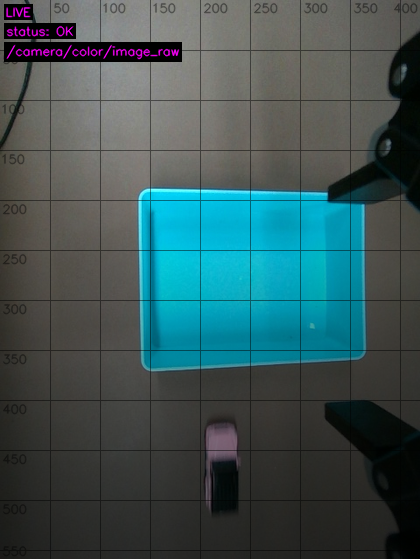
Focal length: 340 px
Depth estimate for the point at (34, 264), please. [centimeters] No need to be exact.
51
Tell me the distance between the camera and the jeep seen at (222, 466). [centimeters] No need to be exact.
51
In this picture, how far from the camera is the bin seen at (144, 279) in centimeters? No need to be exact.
46
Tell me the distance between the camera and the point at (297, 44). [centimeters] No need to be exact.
56
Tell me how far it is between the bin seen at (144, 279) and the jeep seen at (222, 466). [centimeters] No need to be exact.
31
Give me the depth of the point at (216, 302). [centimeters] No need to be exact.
54
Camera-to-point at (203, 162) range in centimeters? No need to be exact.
54
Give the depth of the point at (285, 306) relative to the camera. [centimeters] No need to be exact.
56
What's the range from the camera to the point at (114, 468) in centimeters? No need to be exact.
53
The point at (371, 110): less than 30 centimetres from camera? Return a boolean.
False
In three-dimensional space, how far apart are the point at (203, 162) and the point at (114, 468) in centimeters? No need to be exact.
51
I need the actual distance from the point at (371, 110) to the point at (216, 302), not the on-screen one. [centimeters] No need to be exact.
42
